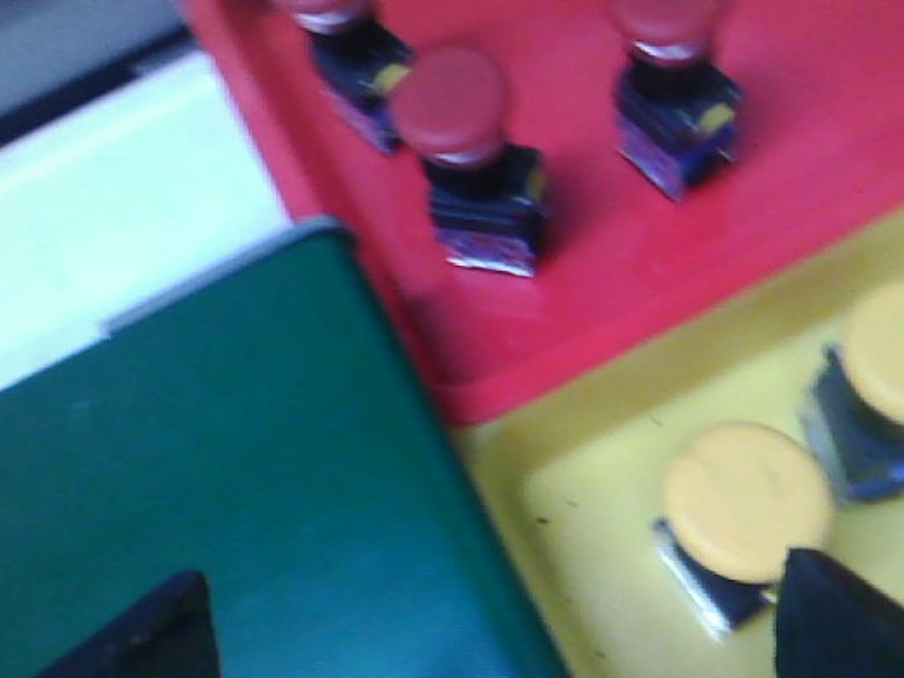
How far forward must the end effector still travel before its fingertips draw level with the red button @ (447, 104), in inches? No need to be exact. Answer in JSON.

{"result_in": 7}

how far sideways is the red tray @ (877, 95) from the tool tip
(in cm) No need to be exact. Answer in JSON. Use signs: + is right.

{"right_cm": 14}

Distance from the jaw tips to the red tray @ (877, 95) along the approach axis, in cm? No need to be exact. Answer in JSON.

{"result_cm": 25}

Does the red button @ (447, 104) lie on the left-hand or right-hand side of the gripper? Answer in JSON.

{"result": "left"}

